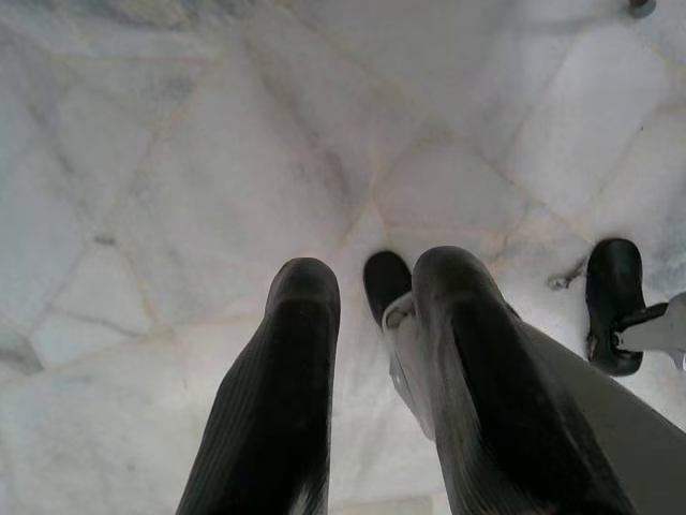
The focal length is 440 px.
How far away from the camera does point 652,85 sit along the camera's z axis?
61.7 centimetres

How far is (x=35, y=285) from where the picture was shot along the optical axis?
2.191 feet

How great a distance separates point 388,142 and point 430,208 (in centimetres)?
11.4

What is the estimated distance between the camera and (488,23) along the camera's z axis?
2.035ft

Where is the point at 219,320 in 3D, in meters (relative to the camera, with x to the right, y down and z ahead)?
(-0.192, 0.097, 0.657)

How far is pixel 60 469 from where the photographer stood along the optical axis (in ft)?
2.275

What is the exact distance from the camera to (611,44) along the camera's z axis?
24.27 inches

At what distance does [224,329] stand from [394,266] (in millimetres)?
273

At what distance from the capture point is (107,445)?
2.247 feet

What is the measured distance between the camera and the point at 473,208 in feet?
2.065

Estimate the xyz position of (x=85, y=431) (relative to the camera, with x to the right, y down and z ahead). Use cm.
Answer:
(-41.4, 27.9, 68.5)

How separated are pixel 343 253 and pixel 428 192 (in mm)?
152

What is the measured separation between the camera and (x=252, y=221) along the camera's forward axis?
25.38 inches

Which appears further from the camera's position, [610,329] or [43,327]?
[43,327]

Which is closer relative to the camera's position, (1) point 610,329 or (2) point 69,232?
(1) point 610,329

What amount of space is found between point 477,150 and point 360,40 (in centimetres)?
23.3

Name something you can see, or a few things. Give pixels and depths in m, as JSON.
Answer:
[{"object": "floor", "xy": [161, 161], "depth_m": 0.654}]
